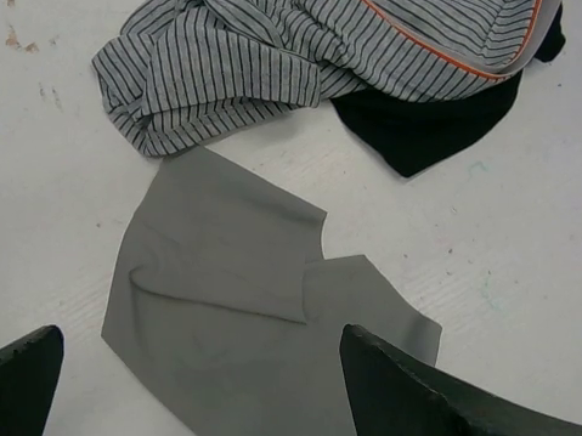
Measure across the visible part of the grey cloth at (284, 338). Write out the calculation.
Real size ≈ 16.1 cm
Edge pixels: (193, 431), (365, 257)
Apparent size = sqrt((365 - 193)^2 + (431 - 257)^2) = 245 px
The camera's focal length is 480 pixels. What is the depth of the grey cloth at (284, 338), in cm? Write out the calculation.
Depth = focal length * real size / apparent size = 480 * 16.1 / 245 = 31.5 cm
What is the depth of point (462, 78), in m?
0.31
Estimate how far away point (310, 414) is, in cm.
30.7
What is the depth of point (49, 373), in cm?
13.5
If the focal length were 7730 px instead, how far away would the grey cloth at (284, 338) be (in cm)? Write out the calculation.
Depth = focal length * real size / apparent size = 7730 * 16.1 / 245 = 508.0 cm
